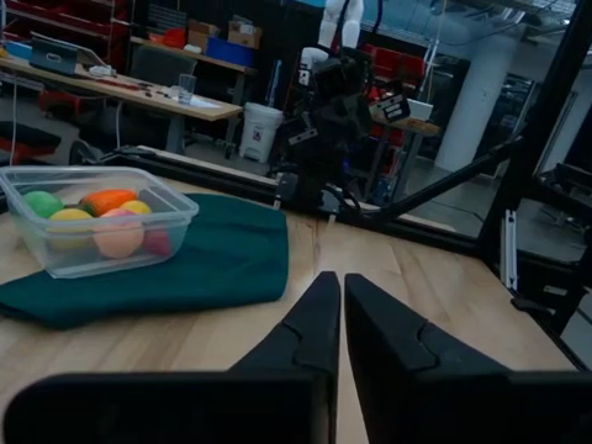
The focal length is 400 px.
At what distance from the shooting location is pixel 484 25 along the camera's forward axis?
17.197ft

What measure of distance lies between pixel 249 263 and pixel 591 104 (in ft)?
20.49

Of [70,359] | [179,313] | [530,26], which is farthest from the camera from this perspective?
[530,26]

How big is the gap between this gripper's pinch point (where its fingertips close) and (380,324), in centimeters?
3.6

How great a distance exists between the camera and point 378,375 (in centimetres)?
7.4

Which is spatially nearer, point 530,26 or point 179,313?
point 179,313

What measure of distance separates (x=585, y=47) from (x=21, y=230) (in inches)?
33.43

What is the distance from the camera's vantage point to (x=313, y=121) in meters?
0.57

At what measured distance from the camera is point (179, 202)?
1.570 feet

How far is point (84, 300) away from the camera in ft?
1.18

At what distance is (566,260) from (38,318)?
94.2 cm

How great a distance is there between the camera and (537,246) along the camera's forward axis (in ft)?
12.64

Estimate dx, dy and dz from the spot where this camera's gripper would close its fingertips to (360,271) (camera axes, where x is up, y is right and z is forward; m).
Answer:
(-0.055, 0.085, 0.489)

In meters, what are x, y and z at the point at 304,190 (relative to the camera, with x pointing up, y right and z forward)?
(0.059, 0.016, 0.760)

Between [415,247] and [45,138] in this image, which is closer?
[415,247]

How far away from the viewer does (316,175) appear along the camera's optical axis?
2.469 ft

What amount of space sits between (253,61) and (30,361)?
6.00 meters

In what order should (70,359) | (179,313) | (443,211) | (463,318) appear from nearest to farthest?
(70,359)
(179,313)
(463,318)
(443,211)

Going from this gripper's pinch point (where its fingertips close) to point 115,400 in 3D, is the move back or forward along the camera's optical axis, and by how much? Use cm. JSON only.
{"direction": "back", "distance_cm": 7.3}

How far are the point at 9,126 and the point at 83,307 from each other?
10.786ft

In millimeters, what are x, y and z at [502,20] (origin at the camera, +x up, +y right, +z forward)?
(2666, 2732, 5187)

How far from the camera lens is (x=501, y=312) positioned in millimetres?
588

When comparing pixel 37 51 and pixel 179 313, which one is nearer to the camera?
pixel 179 313

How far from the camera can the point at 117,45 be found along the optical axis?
5743mm

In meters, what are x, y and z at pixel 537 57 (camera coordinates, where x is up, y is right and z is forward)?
(2.144, 3.140, 5.092)

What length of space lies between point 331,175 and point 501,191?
32.9cm

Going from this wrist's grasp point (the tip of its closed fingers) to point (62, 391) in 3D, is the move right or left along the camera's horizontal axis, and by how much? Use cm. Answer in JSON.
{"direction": "left", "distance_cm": 3.4}
